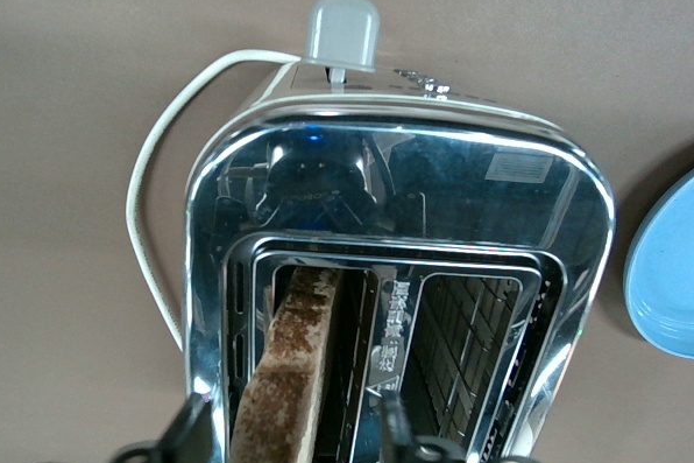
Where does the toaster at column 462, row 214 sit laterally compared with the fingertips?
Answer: I'd say 55 millimetres right.
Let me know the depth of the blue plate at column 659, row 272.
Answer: I'd say 365 millimetres.
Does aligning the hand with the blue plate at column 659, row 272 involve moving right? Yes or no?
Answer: Yes
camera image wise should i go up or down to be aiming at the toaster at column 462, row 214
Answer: Move up in the image.
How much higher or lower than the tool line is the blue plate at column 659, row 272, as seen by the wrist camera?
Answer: About 20 millimetres up.
